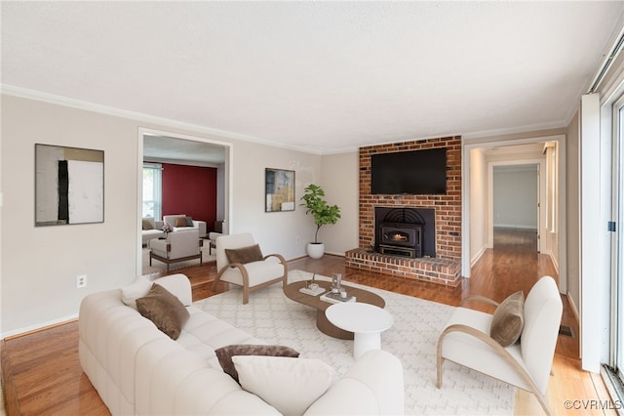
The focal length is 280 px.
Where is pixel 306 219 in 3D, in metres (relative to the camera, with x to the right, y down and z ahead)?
(-0.13, 0.27, 6.73)

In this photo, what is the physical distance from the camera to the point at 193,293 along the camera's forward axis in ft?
13.5

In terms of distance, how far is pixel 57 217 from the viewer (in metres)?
3.19

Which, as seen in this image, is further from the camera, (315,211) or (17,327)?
(315,211)

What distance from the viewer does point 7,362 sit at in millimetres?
2424

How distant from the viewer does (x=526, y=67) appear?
242 centimetres

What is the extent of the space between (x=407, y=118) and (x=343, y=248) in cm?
353

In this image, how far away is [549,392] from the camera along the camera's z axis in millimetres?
2104

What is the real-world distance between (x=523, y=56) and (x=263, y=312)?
141 inches

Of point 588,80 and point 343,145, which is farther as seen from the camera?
point 343,145

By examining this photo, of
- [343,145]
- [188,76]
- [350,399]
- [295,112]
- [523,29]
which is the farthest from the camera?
[343,145]

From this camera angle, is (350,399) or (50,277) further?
(50,277)

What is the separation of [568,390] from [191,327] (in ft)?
9.56

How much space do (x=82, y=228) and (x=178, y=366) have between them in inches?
122

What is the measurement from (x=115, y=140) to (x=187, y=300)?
2391mm

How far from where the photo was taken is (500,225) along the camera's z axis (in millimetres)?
12383

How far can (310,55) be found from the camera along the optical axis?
86.7 inches

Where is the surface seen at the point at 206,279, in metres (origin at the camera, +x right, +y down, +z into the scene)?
(-1.79, 1.21, 4.74)

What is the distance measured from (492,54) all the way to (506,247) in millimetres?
7154

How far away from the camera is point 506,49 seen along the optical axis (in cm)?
212

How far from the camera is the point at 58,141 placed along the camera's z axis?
10.4 ft

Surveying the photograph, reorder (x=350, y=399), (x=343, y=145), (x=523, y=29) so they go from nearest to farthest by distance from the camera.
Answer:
(x=350, y=399)
(x=523, y=29)
(x=343, y=145)

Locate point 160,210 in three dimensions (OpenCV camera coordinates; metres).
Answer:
(-4.76, 0.08, 8.81)
